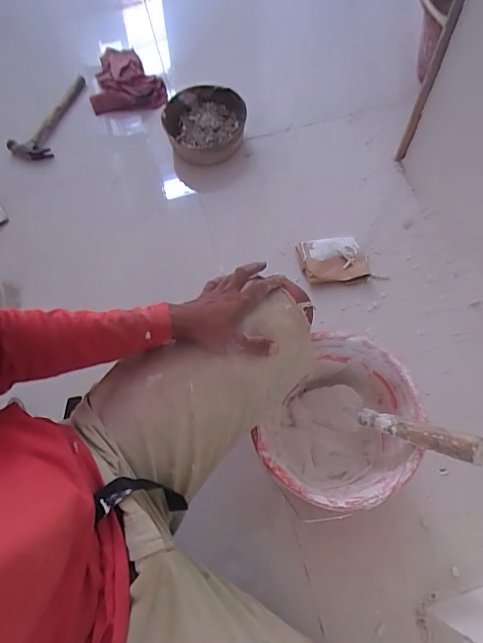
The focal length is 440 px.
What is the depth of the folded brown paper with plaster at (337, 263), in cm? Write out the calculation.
Edge pixels: (299, 265), (366, 257)
Physical size ≈ 13.7 cm
Apparent size = √((366 - 299)² + (265 - 257)²) = 67 px
Distance from the camera = focal length × physical size / apparent size = 440 × 13.7 / 67 = 90.0 cm
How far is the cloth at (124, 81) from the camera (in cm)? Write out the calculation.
Edge pixels: (90, 97), (167, 96)
Physical size ≈ 20.3 cm
Apparent size = √((167 - 90)² + (97 - 96)²) = 77 px
Distance from the camera = focal length × physical size / apparent size = 440 × 20.3 / 77 = 116.0 cm
